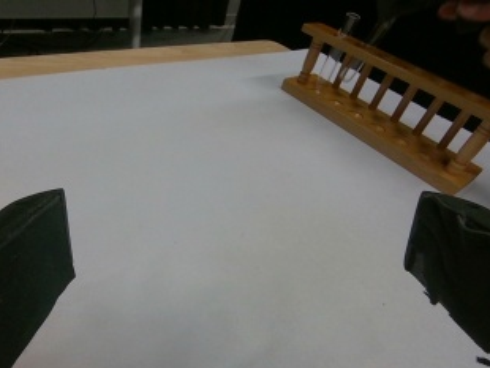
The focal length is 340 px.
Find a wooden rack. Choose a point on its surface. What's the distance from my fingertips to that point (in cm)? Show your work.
Where the fingertips would meet: pixel (237, 210), depth ~ 11.2 cm
Wooden rack: pixel (443, 168), depth ~ 35.0 cm
Forward = object depth - fingertip depth = 35.0 - 11.2 = 23.8 cm
Right of the fingertips ~ 23.6 cm
Down from the fingertips ~ -2.9 cm
Total distance = sqrt(forward**2 + right**2 + down**2) = sqrt(23.8**2 + 23.6**2 + (-2.9)**2) = 33.6 cm
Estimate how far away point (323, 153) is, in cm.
35.8
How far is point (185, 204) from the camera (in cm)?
26.3
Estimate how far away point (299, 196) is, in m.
0.297
